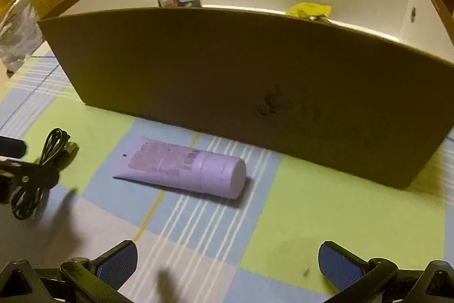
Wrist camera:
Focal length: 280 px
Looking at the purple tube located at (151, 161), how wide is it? ~3.0 cm
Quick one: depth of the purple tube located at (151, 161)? ~20.5 cm
